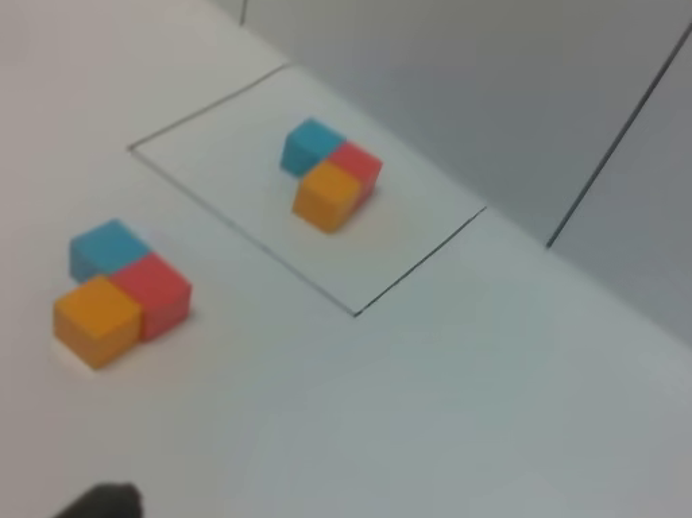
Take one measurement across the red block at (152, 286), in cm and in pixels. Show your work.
Physical size ~ 5.2 cm
Endpoints: (139, 261), (173, 326)
Apparent size = sqrt((173 - 139)**2 + (326 - 261)**2) = 73 px
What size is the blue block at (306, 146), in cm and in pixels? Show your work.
Physical size ~ 5.5 cm
Endpoints: (282, 168), (328, 128)
Apparent size = sqrt((328 - 282)**2 + (168 - 128)**2) = 61 px
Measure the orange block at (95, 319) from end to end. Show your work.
Physical size ~ 5.5 cm
Endpoints: (67, 294), (129, 348)
Apparent size = sqrt((129 - 67)**2 + (348 - 294)**2) = 82 px
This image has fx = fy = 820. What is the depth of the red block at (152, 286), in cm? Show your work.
Depth = focal length * physical size / apparent size = 820 * 5.2 / 73 = 58.4 cm
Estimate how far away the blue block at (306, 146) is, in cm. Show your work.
Depth = focal length * physical size / apparent size = 820 * 5.5 / 61 = 73.9 cm
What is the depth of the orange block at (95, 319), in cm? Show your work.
Depth = focal length * physical size / apparent size = 820 * 5.5 / 82 = 55.0 cm
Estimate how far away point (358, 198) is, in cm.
72.7
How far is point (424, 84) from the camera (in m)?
0.78
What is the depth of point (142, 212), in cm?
66.2
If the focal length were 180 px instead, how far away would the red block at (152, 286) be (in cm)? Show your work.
Depth = focal length * physical size / apparent size = 180 * 5.2 / 73 = 12.8 cm
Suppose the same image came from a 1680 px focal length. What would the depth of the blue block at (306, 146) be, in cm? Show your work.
Depth = focal length * physical size / apparent size = 1680 * 5.5 / 61 = 151.5 cm
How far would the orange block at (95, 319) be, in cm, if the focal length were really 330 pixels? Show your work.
Depth = focal length * physical size / apparent size = 330 * 5.5 / 82 = 22.1 cm
